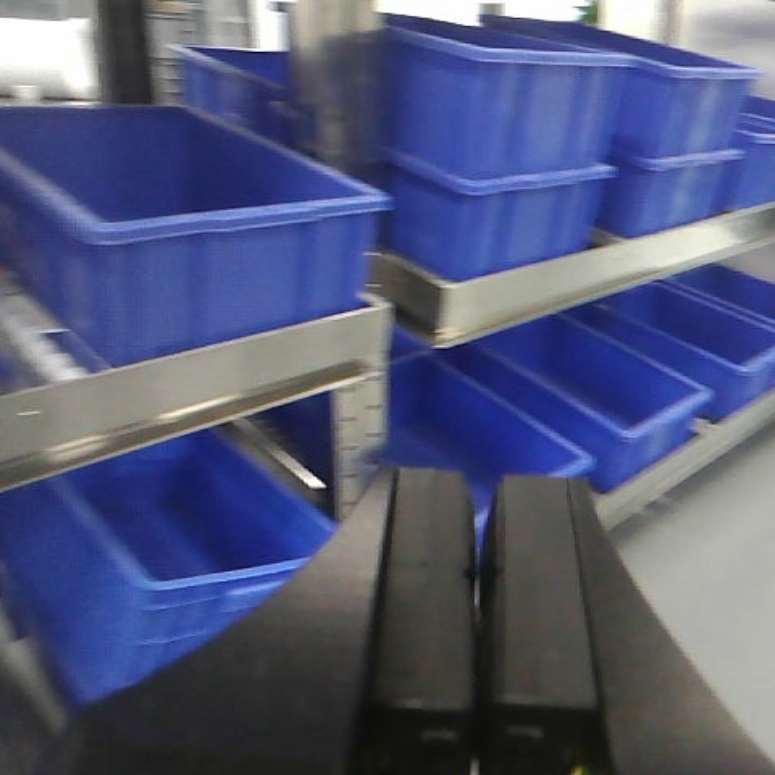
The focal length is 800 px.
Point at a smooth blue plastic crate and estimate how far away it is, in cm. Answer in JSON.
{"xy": [485, 104], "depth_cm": 95.3}
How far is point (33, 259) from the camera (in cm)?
84.6
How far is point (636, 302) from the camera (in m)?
2.562
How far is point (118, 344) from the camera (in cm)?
79.1
